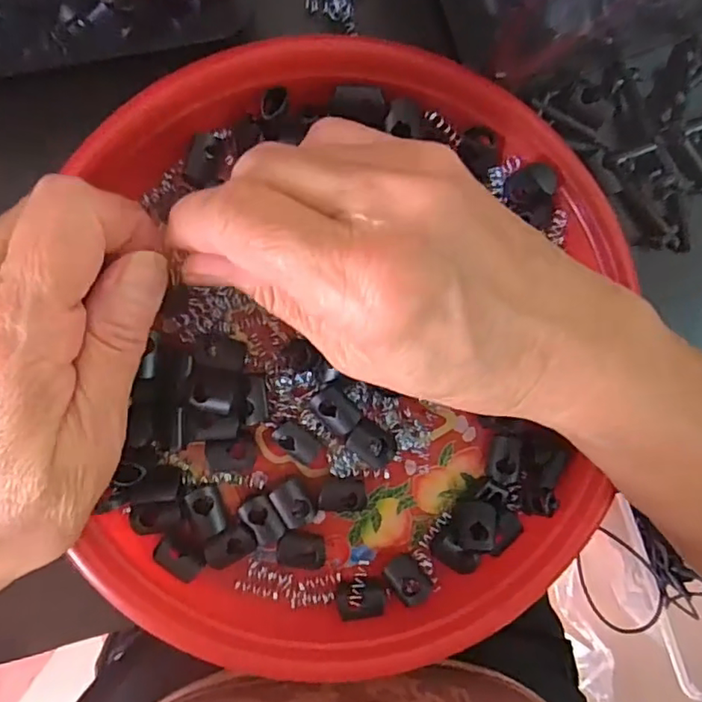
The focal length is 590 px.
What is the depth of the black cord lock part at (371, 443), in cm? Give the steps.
Opposite edges: (352, 429), (392, 459)
Physical span ≈ 2.0 cm
Span in the image = √((392 - 352)² + (459 - 429)²) = 50 px
Distance from the camera = focal length × physical span / span in the image = 590 × 2.0 / 50 = 23.6 cm
